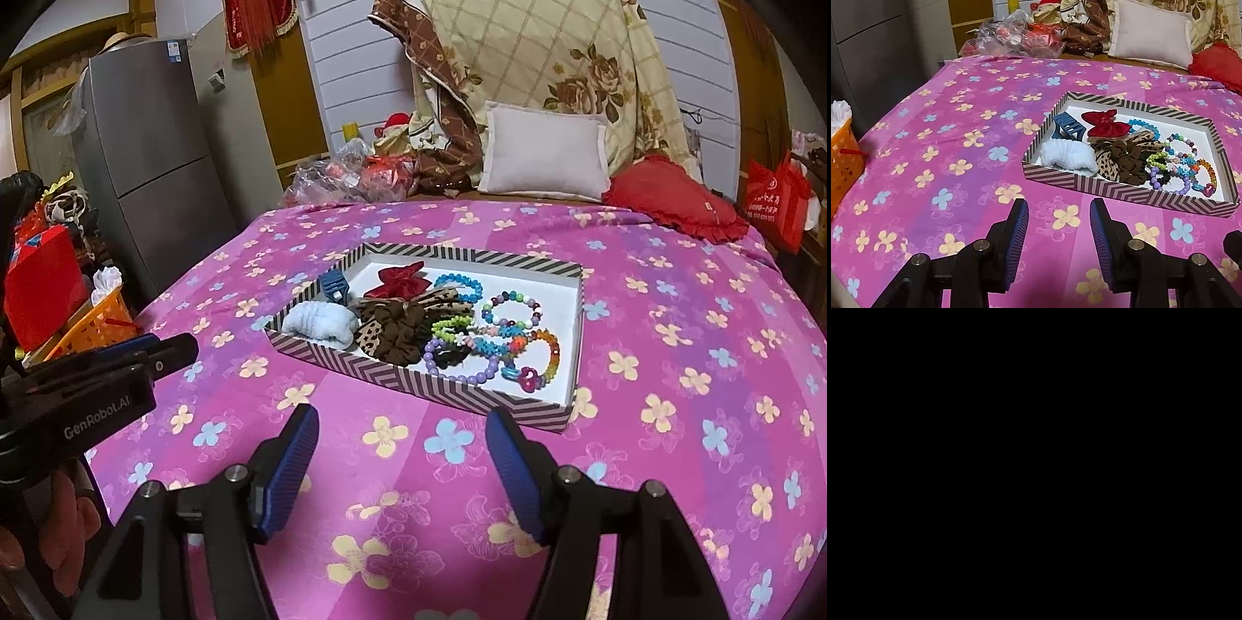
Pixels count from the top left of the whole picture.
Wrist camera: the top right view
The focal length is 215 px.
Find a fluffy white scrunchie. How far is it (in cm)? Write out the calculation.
Location: (1069, 155)
Edges: (1039, 148), (1095, 161)
Size in the image = sqrt((1095 - 1039)**2 + (161 - 148)**2) = 57 px
Physical size ~ 8.3 cm
Depth = focal length * physical size / size in the image = 215 * 8.3 / 57 = 31.3 cm
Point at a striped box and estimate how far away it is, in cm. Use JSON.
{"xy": [1124, 193], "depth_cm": 27.4}
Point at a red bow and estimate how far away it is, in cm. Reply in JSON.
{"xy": [1103, 126], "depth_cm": 38.4}
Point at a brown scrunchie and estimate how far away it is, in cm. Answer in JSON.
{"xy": [1127, 160], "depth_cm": 31.2}
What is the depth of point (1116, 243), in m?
0.079
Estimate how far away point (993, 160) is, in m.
0.358
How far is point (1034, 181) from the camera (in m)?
0.322
